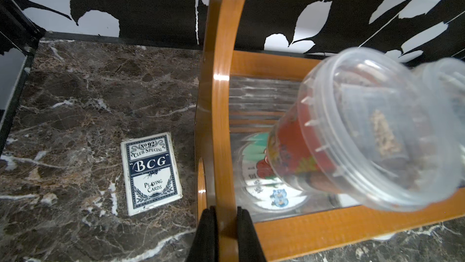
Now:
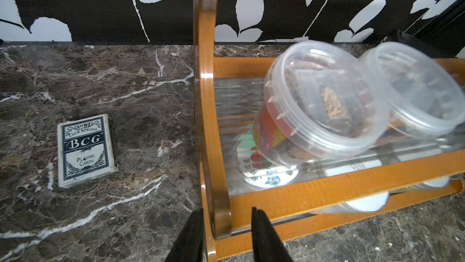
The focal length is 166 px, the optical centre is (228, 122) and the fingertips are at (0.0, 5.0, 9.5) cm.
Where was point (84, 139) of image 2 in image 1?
[150, 161]
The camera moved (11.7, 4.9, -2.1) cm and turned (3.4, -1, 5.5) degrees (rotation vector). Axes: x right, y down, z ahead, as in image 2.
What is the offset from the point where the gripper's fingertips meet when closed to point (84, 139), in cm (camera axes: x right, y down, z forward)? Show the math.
Match in image 1: (150, 161)
Lens distortion: small
Corrected for the turn = (150, 161) rotated by (-3.4, 1, -5.5) degrees = (157, 178)
Parallax in x = 157 − 84 = 73 px
Pixels from centre = 157 − 228 = -71 px
Depth = (focal length × move right − pixels from centre × move ahead) ÷ parallax = (166 × 11.7 − (-71) × (-2.1)) ÷ 73 = (1942.2 − 149.1) ÷ 73 = 1793.1 ÷ 73 = 24.6 cm
Right of the camera ≈ -21.4 cm
Down from the camera ≈ 2.3 cm
Offset = (right, down, depth) − fingertips = (-21.4, 2.3, 24.6) − (0.0, 5.0, 9.5) = (-21.4, -2.7, 15.1) cm
Would closing now pinch that exact spot? no
